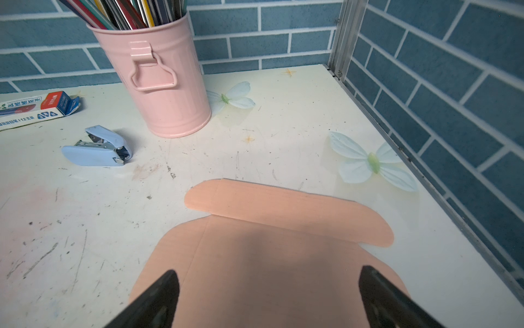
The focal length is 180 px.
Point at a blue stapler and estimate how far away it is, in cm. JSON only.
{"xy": [108, 152], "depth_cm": 20.6}
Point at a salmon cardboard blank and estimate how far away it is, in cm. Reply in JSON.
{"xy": [268, 261], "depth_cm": 16.1}
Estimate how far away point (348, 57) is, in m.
0.409
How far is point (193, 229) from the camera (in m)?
0.177
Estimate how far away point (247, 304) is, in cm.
14.2
